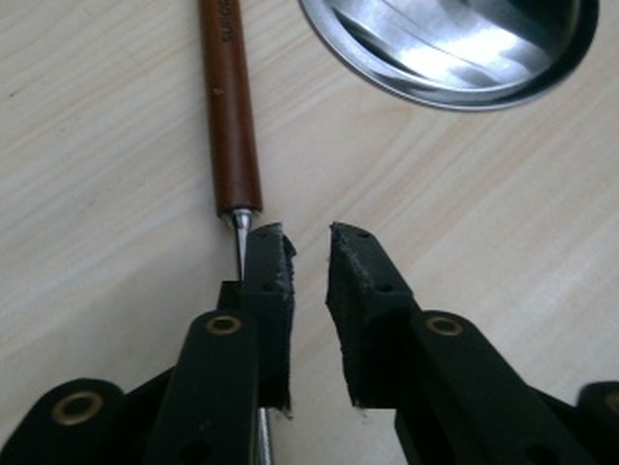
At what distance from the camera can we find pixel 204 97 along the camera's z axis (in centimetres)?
17.2

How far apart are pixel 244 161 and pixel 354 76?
0.224 ft

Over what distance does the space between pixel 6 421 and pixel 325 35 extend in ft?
0.64

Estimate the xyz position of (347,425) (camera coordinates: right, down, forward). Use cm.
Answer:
(1.3, 6.8, 15.0)

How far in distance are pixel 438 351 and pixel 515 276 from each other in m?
0.12

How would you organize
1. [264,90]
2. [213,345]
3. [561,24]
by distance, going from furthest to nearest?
1. [561,24]
2. [264,90]
3. [213,345]

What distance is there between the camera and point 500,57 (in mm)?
197

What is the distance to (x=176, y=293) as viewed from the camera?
0.15 metres

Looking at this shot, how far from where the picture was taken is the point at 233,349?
0.06m

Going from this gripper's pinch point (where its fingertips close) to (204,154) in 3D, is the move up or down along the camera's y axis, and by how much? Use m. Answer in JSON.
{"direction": "up", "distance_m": 0.039}

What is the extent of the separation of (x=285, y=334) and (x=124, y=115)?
13.0 centimetres

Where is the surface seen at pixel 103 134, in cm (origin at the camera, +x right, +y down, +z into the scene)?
(-8.3, -3.9, 16.1)

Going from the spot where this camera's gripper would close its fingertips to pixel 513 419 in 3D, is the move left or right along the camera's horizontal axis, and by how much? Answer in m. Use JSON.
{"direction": "right", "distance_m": 0.026}

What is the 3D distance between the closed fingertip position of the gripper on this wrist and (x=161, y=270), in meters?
0.07

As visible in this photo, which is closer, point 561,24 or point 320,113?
point 320,113

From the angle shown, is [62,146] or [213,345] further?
[62,146]

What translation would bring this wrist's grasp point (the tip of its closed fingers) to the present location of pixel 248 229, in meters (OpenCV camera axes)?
(-0.022, -0.009, 0.043)

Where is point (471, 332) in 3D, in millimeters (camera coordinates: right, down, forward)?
(27, 17, 72)

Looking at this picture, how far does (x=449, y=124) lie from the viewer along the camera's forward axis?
18.8 cm

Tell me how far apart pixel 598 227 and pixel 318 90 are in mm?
131

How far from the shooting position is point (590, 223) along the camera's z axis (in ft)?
0.61

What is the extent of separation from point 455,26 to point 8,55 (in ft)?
0.64

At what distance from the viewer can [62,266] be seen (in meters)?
0.15

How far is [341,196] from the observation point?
0.564 ft

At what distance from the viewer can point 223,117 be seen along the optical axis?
0.16m

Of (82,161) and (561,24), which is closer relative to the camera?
(82,161)

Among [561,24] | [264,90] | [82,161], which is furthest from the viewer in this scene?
[561,24]
